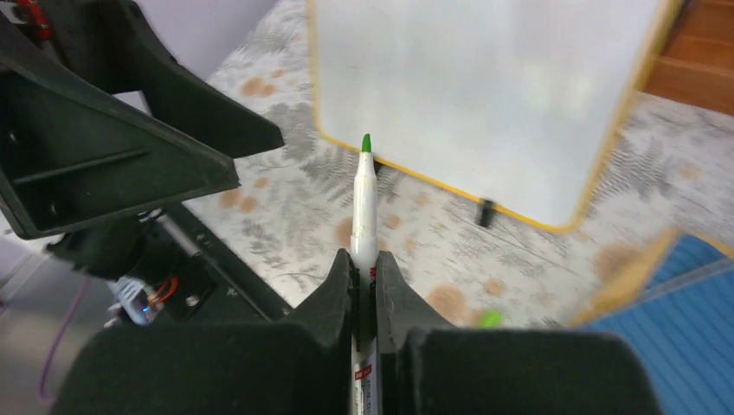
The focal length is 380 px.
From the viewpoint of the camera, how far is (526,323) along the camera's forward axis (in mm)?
358

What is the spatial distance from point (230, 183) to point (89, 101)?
0.06m

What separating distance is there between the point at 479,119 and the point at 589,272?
18.1 cm

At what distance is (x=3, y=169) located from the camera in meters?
0.14

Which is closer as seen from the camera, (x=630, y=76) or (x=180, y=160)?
(x=180, y=160)

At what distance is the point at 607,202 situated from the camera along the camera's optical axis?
0.38m

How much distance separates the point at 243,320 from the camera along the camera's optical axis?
0.46 metres

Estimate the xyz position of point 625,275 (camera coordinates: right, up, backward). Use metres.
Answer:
(0.229, -0.057, -0.332)

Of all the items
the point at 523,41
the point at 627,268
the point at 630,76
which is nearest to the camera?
the point at 630,76

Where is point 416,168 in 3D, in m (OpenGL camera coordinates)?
(0.053, 0.050, -0.429)

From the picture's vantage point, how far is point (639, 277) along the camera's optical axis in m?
0.33

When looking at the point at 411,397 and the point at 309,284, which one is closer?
the point at 411,397

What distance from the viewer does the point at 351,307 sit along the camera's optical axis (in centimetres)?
8.7

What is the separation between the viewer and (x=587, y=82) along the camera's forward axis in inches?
11.12

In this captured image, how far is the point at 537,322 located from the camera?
0.35 metres

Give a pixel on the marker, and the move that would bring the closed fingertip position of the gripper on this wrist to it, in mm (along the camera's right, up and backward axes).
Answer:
(363, 203), offset (-1, 21, 22)

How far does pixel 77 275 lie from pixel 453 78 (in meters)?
0.65

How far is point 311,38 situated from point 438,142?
7.93 inches
